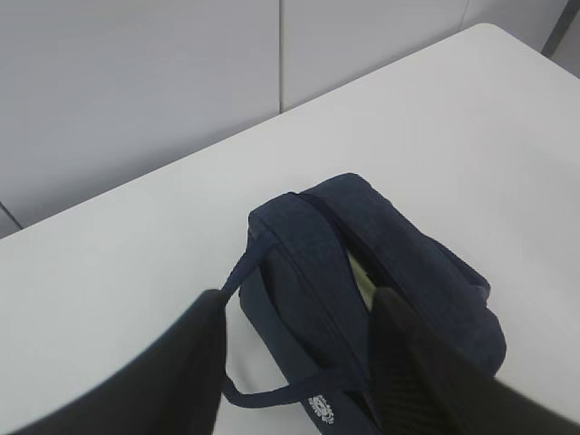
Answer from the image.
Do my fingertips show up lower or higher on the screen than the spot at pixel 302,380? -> higher
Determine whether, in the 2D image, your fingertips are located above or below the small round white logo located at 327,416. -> above
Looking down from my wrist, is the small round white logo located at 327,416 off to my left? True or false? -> false
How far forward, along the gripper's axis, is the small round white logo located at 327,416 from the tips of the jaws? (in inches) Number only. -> 8
